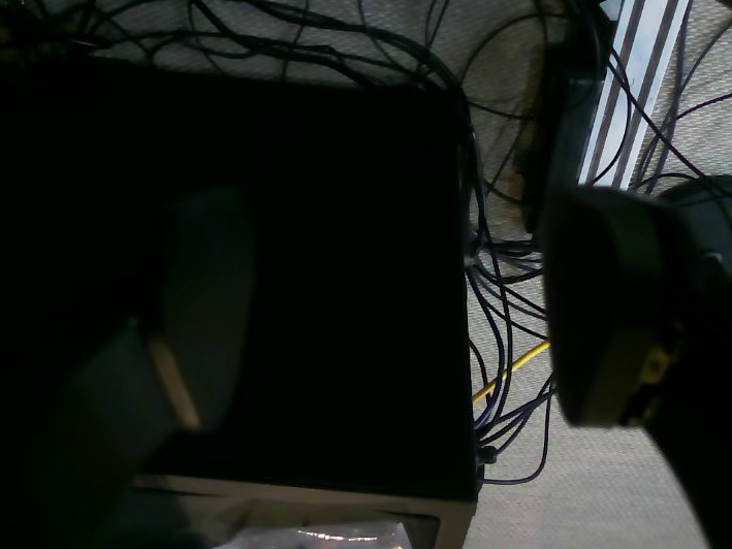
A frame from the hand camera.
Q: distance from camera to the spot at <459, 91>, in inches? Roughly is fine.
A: 23 inches
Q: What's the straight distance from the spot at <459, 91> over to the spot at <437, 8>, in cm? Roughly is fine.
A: 9 centimeters
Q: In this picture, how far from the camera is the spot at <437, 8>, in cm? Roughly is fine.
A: 54 centimeters
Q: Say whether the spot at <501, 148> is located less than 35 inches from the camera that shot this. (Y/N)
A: Y
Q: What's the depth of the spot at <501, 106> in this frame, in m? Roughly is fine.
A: 0.59 meters
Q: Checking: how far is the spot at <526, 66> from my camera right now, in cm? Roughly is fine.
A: 56 centimeters
